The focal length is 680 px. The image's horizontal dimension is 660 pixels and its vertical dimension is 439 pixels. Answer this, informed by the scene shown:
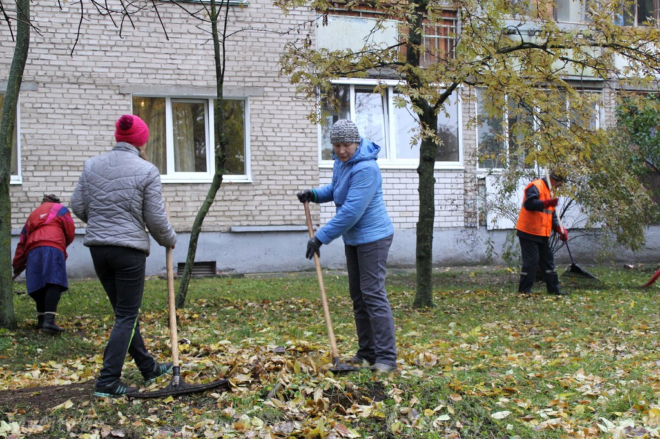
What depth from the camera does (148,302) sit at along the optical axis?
9023 millimetres

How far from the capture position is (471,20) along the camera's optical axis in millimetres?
7812

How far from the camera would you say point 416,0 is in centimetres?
827

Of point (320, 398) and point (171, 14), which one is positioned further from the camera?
point (171, 14)

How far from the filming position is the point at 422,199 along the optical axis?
878 cm

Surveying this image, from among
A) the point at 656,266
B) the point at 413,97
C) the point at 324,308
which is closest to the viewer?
the point at 324,308

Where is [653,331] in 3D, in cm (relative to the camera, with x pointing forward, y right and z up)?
(701, 333, -115)

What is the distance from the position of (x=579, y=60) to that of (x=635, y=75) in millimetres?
788

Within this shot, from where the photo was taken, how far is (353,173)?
4.93 m

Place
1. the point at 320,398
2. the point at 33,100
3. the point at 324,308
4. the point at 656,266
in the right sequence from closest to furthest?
the point at 320,398 → the point at 324,308 → the point at 33,100 → the point at 656,266

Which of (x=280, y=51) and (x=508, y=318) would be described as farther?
(x=280, y=51)

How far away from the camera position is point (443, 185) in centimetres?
1420

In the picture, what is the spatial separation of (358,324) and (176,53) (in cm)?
887

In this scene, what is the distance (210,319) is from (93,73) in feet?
21.0

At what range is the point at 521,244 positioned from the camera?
9.85 meters

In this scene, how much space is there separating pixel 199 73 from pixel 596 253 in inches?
355

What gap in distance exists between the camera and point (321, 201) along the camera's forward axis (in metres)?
5.45

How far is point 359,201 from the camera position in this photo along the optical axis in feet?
15.9

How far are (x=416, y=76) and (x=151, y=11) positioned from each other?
673cm

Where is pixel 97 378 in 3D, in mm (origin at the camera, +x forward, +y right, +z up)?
(4625, -1582, -1083)

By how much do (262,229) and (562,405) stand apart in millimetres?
9121

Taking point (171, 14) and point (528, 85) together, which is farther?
point (171, 14)

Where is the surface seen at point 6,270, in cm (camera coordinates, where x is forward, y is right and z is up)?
(695, -330, -52)
